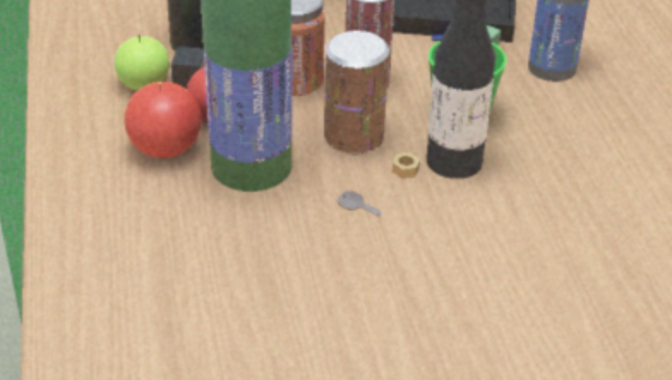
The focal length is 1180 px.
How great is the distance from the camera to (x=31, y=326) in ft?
3.568

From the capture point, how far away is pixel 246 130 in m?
1.189

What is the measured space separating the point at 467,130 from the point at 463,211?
0.270ft

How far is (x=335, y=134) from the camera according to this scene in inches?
50.35

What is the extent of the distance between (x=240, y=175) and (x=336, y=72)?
0.146 meters

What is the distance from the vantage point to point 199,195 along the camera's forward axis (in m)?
1.234

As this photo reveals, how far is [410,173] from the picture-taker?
126.0 centimetres

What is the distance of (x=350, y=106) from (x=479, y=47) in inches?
6.12

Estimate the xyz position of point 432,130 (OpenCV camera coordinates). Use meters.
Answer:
(0.100, -0.062, 1.244)

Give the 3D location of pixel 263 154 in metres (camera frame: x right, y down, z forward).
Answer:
(-0.075, -0.036, 1.212)

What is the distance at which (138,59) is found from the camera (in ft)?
4.379

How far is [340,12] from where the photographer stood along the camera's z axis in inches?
59.55

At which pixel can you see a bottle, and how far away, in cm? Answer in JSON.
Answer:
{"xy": [561, 11], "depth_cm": 134.1}

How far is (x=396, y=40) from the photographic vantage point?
146.6cm
